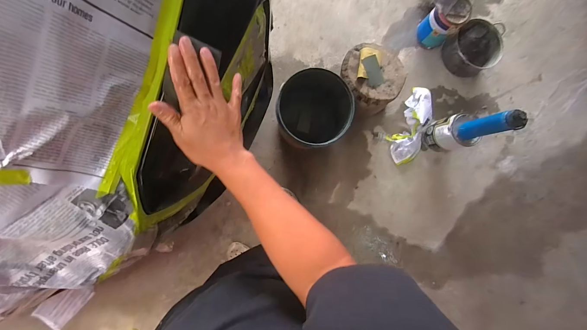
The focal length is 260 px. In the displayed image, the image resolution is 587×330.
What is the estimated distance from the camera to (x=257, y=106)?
76.0 centimetres

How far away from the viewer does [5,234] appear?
279mm

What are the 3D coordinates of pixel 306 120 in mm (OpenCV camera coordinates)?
(59, -201, 1158)

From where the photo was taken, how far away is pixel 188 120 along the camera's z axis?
347 millimetres

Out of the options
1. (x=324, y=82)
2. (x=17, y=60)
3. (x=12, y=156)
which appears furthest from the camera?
(x=324, y=82)

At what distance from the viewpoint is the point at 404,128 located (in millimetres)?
1328

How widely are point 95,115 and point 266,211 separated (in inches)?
9.08

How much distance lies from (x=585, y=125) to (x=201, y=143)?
210.6 centimetres

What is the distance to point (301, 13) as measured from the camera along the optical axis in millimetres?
1333

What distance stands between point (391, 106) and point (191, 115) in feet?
4.034

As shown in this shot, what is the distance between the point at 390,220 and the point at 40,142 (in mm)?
1365

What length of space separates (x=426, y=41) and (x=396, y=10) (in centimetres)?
23.0

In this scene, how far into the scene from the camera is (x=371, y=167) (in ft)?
4.313

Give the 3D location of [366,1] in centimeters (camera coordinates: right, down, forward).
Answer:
(38.1, -85.6, 134.9)

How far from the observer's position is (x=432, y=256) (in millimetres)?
1236

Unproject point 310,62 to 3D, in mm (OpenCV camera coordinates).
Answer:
(86, -530, 1330)

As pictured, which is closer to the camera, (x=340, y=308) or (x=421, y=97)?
(x=340, y=308)

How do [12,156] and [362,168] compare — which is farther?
[362,168]

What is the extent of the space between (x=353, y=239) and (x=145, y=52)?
1.152m

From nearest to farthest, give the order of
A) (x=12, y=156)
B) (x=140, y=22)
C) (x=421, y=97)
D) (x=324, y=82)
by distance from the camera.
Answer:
(x=12, y=156) < (x=140, y=22) < (x=324, y=82) < (x=421, y=97)

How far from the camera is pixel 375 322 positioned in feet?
0.782

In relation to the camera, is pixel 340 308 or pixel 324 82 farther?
pixel 324 82

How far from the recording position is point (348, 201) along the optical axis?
1.308 m
